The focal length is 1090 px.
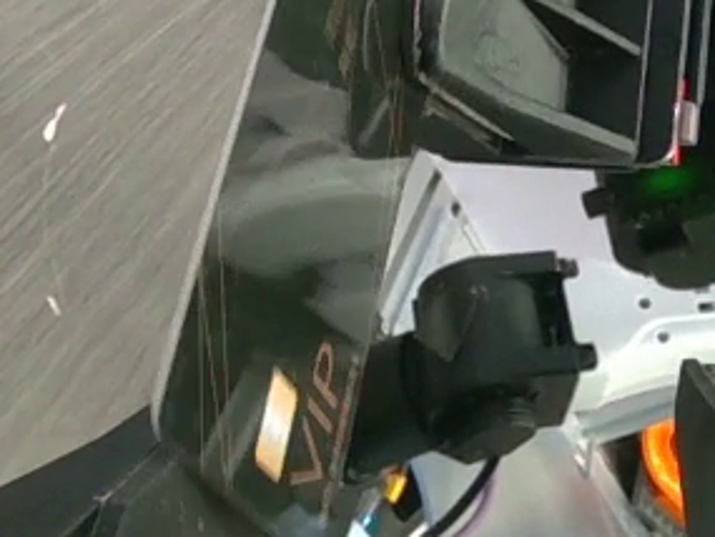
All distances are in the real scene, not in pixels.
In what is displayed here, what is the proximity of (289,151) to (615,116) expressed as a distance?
4.29 inches

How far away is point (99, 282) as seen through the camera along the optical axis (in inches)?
19.07

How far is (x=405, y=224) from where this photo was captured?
2.515 ft

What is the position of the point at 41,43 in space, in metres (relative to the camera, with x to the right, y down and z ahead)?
(-0.142, -0.102, 0.511)

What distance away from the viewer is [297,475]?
0.14 metres

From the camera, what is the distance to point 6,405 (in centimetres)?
42.1

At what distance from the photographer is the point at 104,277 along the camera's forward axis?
490mm

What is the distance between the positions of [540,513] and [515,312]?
324 mm

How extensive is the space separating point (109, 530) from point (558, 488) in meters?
0.77

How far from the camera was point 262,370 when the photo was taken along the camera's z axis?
13.5 cm

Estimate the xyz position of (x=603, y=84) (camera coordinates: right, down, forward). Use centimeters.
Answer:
(5.3, -3.9, 22.6)

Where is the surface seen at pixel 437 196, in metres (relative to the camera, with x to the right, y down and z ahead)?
(0.064, -0.055, 0.827)

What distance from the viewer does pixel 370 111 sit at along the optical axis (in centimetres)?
15.8

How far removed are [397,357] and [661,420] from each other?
17.09 inches

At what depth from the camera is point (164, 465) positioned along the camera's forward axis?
0.10 m

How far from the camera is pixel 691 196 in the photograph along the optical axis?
34.6 cm

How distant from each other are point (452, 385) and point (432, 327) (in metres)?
0.03
